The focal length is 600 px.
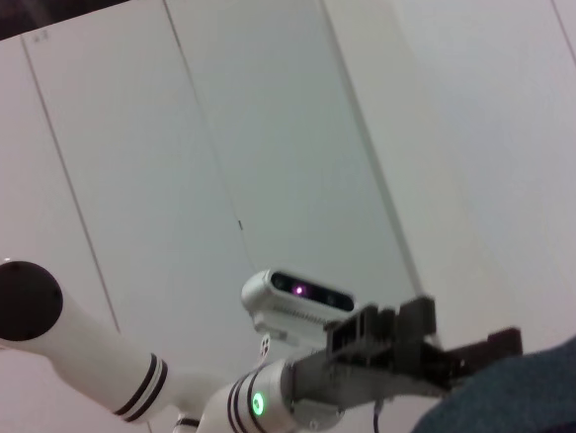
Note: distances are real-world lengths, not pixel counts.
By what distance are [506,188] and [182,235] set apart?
2.557 ft

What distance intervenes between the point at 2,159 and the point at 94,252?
29.0 cm

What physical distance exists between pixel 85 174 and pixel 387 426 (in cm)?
89.2

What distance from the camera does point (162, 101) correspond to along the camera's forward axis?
1.39 metres

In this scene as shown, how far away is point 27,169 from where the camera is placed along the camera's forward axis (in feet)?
4.50

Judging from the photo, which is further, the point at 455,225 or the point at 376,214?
the point at 376,214

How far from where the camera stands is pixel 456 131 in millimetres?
928

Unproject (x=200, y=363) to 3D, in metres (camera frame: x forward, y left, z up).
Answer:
(1.380, 0.202, -0.338)

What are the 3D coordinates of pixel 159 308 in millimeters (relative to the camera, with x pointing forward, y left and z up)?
(1382, 295, -213)

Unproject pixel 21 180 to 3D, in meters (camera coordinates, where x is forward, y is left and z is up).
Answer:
(1.369, 0.601, 0.081)

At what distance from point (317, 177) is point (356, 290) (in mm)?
278

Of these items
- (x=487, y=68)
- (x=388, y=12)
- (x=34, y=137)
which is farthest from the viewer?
(x=34, y=137)

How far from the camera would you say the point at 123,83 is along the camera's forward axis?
1.39 metres

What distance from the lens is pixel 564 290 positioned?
79.5 centimetres

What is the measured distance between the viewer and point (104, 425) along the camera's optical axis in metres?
1.38

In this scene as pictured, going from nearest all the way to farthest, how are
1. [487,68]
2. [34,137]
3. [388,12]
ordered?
[487,68] → [388,12] → [34,137]

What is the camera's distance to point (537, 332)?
89.7 cm

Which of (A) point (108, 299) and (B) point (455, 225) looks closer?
(B) point (455, 225)

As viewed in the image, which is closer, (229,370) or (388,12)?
(388,12)

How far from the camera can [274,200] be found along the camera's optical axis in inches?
54.98

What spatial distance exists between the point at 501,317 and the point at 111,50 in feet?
3.35

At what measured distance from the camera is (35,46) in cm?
138.7

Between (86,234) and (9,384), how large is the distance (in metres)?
0.37
